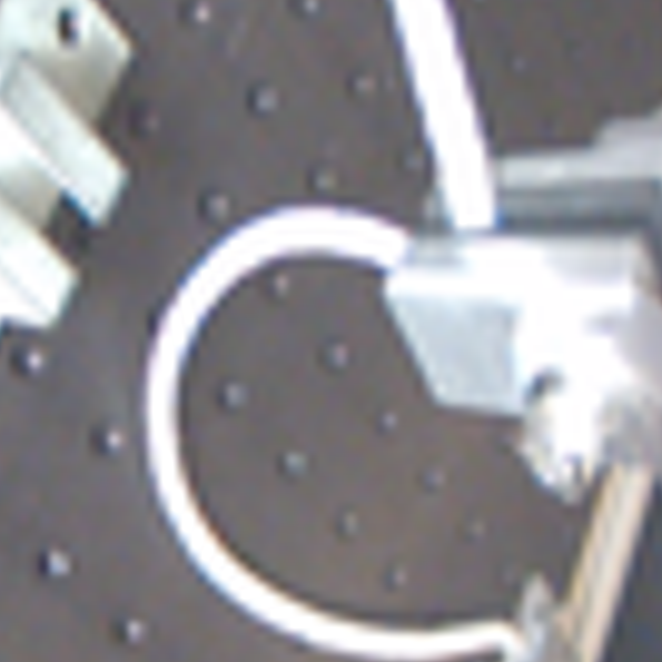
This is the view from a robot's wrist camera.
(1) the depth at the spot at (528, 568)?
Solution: I'd estimate 339 millimeters.
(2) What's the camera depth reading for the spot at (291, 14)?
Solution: The depth is 259 millimeters.
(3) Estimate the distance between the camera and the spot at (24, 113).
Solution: It's 186 millimeters away.
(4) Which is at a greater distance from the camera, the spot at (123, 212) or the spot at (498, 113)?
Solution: Looks like the spot at (498, 113).
